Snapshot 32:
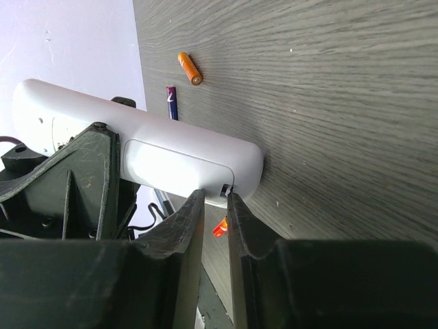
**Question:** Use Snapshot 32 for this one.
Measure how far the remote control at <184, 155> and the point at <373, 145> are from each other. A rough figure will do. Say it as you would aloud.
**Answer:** Eighty-seven millimetres

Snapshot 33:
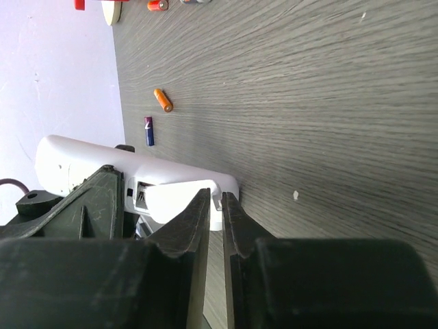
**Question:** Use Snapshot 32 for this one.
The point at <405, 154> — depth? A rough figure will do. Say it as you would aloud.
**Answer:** Seventy-seven millimetres

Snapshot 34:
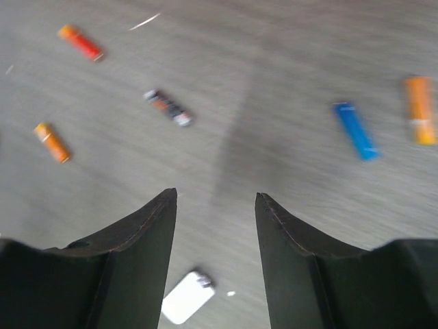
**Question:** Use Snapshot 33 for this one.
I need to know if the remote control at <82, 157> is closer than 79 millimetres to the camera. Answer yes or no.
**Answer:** No

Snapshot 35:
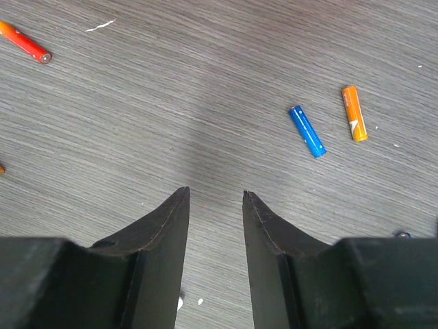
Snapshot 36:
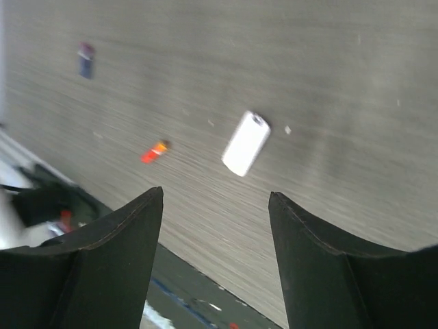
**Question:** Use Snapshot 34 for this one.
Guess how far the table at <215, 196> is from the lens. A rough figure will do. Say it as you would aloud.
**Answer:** Two hundred twenty-three millimetres

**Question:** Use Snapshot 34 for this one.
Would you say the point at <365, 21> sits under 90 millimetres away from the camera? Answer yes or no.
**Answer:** No

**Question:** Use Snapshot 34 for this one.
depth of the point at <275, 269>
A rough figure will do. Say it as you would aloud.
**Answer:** Ninety-three millimetres

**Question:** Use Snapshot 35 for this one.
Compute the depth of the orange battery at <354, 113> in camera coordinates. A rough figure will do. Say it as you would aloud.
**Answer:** Two hundred four millimetres

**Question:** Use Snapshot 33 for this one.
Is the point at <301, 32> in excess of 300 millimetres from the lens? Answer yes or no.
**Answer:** No

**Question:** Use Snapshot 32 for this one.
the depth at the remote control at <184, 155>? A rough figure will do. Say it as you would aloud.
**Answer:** One hundred forty millimetres

